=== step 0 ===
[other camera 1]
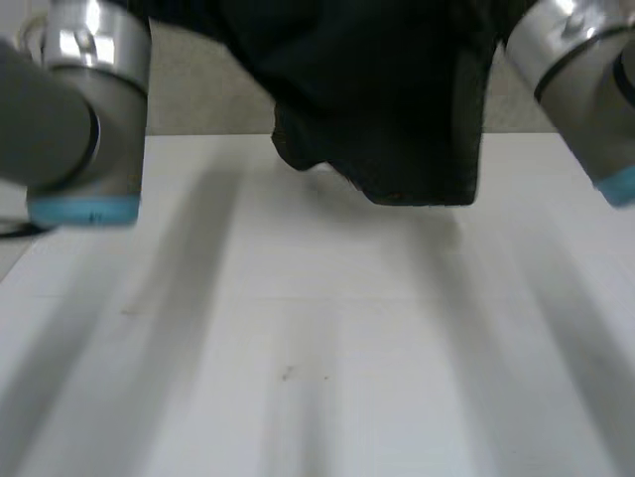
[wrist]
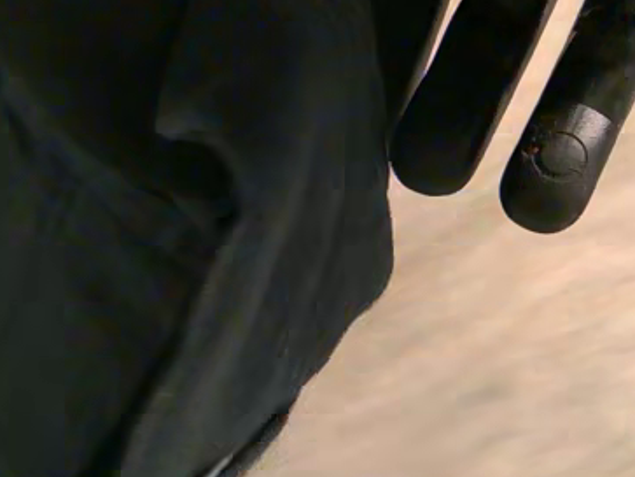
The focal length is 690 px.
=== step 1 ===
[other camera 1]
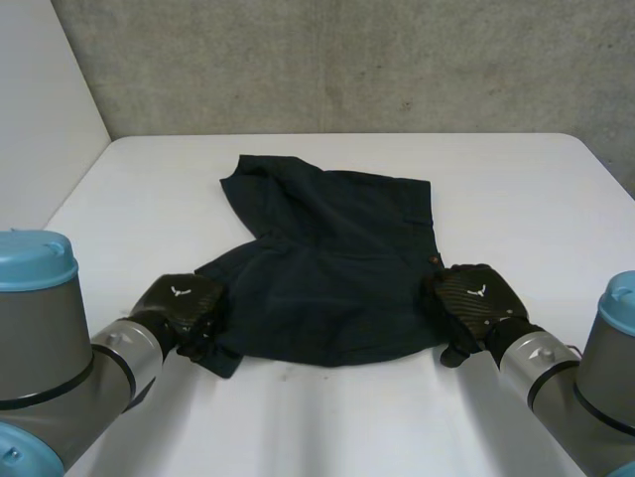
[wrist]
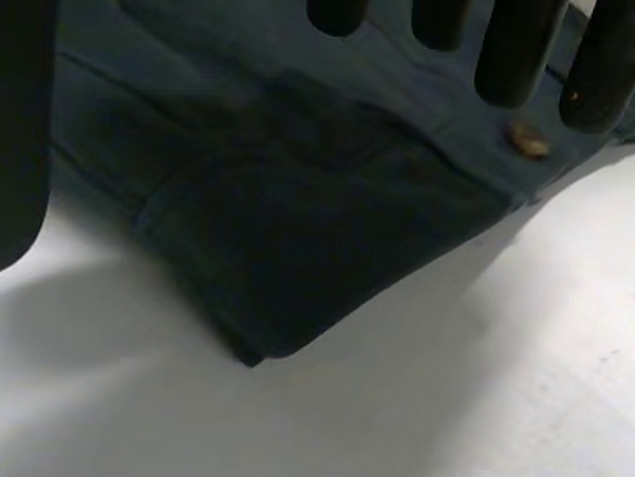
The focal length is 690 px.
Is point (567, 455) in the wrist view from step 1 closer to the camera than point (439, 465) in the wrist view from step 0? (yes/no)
yes
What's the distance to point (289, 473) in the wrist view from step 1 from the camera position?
~13.1 centimeters
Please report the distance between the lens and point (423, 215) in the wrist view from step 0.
~62.4 centimeters
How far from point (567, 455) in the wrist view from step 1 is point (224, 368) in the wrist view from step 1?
~8.2 centimeters
